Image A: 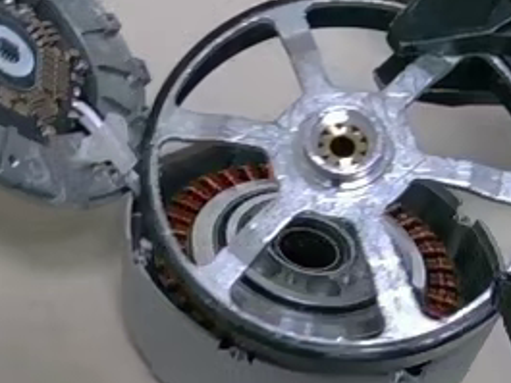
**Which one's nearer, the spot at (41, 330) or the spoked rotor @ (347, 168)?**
Pretty sure it's the spoked rotor @ (347, 168).

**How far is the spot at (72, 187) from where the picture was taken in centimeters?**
Somewhere near 16.4 centimetres.

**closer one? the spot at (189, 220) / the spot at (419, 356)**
The spot at (419, 356).

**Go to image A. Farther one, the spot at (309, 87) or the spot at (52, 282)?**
The spot at (52, 282) is farther.

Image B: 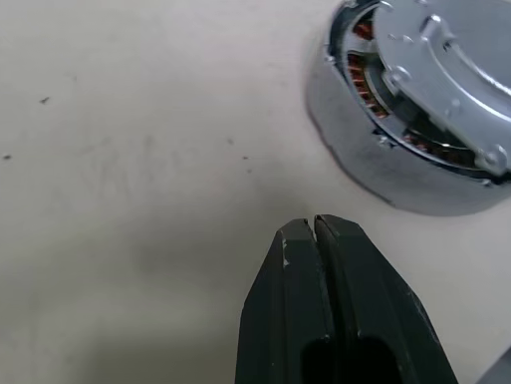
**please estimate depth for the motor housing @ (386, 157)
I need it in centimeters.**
That's 12.5 centimetres.

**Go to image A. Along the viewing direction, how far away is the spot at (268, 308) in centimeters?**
Around 15.9 centimetres.

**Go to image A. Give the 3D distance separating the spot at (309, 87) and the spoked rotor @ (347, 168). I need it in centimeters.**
About 1.8 centimetres apart.

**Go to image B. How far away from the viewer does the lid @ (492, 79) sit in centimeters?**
Its depth is about 11.6 centimetres.

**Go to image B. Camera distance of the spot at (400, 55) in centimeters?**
Somewhere near 11.9 centimetres.

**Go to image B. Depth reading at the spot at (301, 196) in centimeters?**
12.7 centimetres from the camera.

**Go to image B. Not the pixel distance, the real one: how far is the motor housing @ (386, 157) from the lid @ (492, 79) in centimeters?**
Roughly 3.9 centimetres.

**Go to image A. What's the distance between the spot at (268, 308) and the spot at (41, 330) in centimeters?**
Close to 5.5 centimetres.

